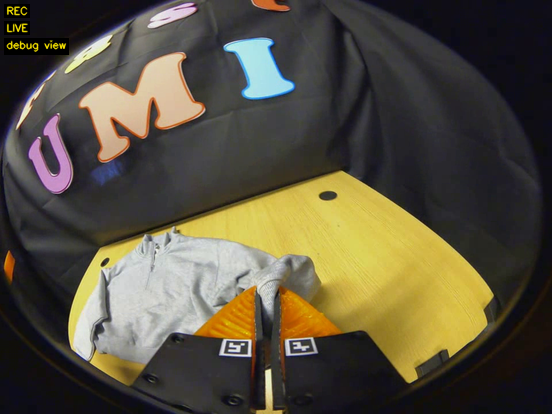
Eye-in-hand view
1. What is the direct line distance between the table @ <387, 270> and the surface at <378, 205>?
23.1 centimetres
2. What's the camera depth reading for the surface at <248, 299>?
11.3 centimetres
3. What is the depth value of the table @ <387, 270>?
27.8 centimetres
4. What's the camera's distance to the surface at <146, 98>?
34.8 centimetres
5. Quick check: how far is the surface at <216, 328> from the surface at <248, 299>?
4.0 centimetres
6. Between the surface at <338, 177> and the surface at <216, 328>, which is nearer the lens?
the surface at <216, 328>
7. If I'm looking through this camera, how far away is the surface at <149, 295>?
30.7 centimetres
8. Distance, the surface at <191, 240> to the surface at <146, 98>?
50.6 centimetres
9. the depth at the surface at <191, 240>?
44.9 centimetres
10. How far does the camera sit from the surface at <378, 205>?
45.0 centimetres
